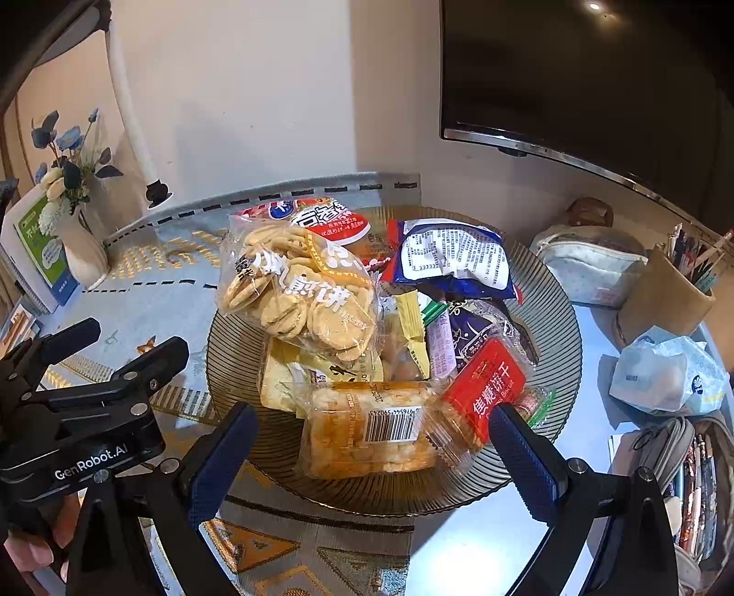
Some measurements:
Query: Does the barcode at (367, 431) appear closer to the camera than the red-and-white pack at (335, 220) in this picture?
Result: Yes.
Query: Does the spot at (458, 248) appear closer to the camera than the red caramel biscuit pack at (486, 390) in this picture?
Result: No.
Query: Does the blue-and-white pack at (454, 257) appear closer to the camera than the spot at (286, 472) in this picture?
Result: No.
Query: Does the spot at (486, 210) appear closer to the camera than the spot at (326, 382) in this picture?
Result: No.
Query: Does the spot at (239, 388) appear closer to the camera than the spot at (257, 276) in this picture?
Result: No.
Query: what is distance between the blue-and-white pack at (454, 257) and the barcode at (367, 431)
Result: 127 mm
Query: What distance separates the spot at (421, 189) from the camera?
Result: Estimated at 294 mm.
